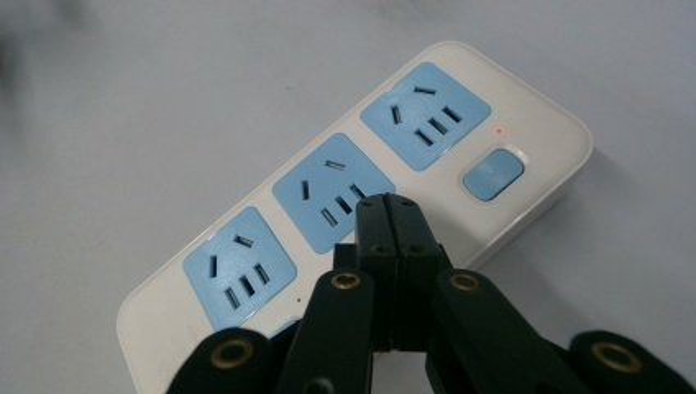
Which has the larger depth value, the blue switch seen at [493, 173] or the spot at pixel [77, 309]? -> spot at pixel [77, 309]
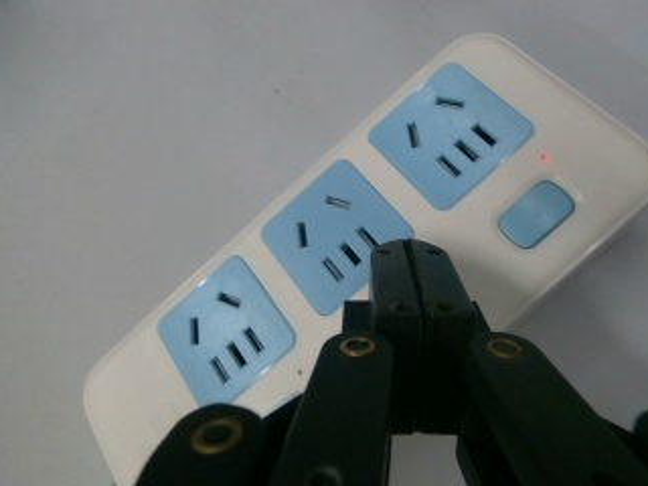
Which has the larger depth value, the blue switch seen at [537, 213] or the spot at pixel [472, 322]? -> blue switch seen at [537, 213]
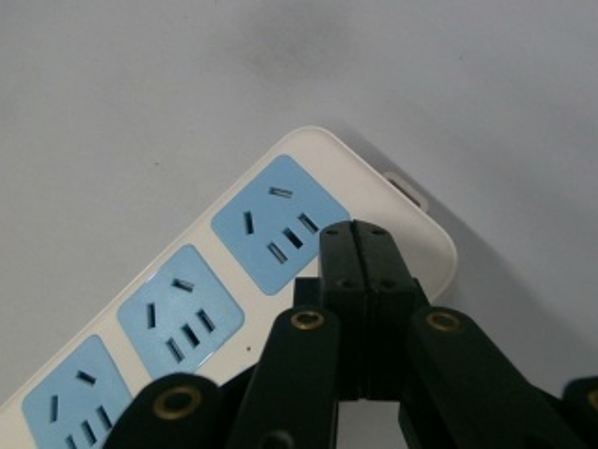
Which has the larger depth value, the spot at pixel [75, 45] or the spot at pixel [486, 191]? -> spot at pixel [75, 45]
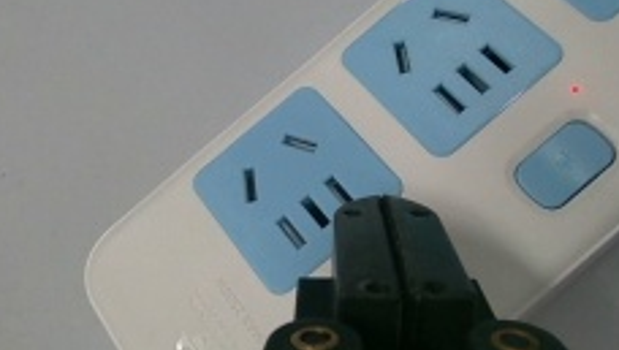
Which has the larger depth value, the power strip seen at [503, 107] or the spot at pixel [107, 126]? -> spot at pixel [107, 126]
